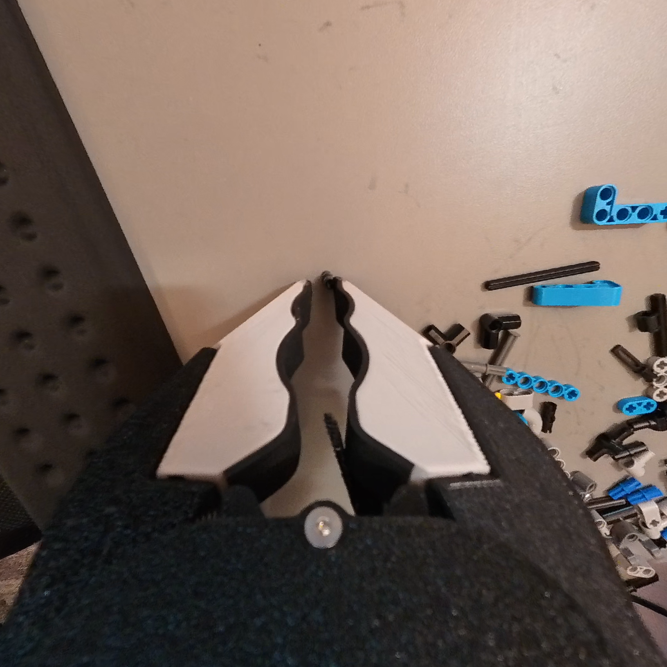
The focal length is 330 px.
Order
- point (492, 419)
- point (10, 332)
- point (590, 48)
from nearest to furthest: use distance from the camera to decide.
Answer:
point (492, 419)
point (590, 48)
point (10, 332)

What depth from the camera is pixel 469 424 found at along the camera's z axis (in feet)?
0.24

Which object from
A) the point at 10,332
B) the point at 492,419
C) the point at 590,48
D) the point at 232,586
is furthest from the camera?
the point at 10,332

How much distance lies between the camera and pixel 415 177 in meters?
0.14

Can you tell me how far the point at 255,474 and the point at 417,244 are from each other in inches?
4.62

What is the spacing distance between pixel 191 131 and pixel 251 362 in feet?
0.36

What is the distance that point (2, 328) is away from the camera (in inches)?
5.48

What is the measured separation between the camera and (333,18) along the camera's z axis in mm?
118

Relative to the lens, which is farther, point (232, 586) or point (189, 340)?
point (189, 340)

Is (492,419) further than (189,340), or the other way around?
(189,340)

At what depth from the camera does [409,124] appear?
0.13 metres

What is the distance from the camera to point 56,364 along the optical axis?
0.482 feet

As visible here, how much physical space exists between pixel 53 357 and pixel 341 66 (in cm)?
17.4

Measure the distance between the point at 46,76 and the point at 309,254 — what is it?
0.12 metres

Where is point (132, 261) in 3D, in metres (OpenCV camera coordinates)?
(-0.094, -0.034, 0.150)

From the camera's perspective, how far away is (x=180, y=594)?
46mm

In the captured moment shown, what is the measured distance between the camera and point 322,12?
0.12m

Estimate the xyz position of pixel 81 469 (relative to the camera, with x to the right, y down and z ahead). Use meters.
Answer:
(-0.125, 0.067, 0.165)

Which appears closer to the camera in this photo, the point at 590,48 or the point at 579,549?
the point at 579,549

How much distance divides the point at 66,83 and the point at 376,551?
0.634ft

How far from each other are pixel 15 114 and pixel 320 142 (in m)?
0.12

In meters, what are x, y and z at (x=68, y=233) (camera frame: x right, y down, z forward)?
(-0.109, -0.042, 0.132)

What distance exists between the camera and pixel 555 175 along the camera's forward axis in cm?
13.5
